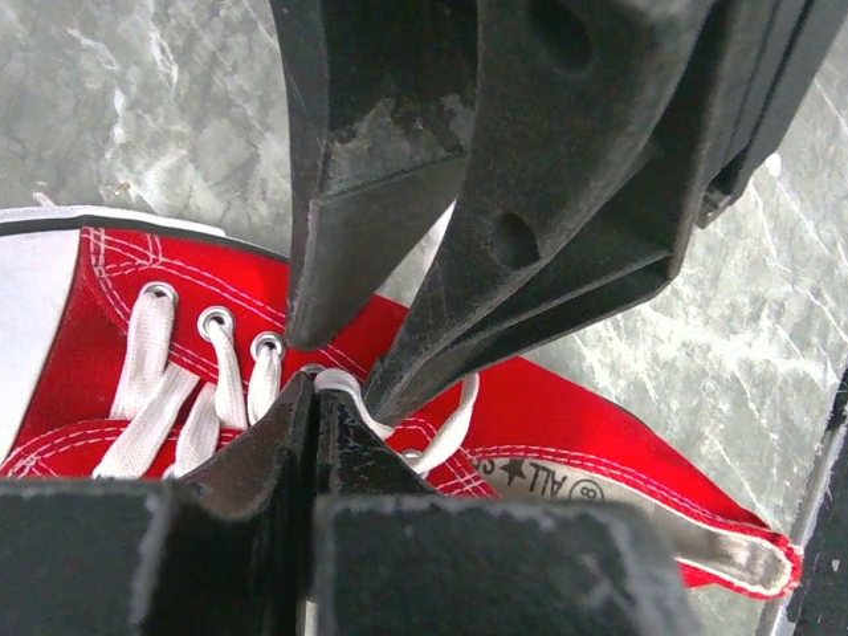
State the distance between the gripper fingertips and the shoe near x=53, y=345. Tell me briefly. Right now, the shoe near x=53, y=345 is 6.7 cm from the gripper tips.
